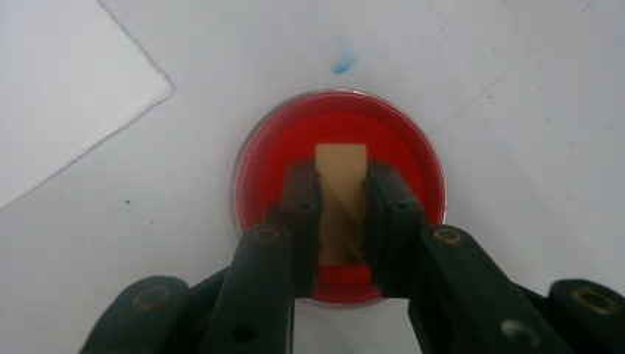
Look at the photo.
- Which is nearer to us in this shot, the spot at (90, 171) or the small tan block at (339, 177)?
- the small tan block at (339, 177)
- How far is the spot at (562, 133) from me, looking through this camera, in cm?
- 14.5 cm
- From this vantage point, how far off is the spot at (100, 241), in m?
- 0.116 m
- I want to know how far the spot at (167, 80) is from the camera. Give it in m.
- 0.125 m
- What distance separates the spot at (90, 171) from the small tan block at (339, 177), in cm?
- 9.4 cm
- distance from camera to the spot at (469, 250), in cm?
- 6.5 cm
